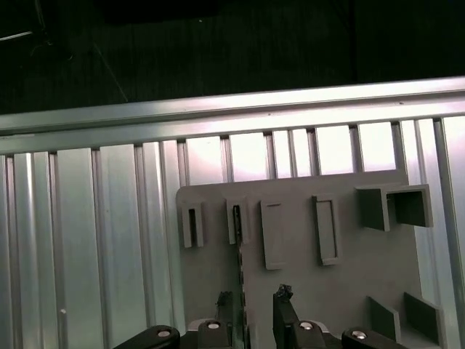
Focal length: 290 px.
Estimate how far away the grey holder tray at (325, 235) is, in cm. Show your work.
Real size ≈ 20.8 cm
Edges: (183, 277), (416, 259)
Size in pixels = √((416 − 183)² + (277 − 259)²) = 234 px
Distance = focal length × real size ÷ size in pixels = 290 × 20.8 ÷ 234 = 25.8 cm
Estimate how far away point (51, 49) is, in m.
1.08
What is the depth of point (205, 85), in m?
1.08
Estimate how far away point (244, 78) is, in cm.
107.7
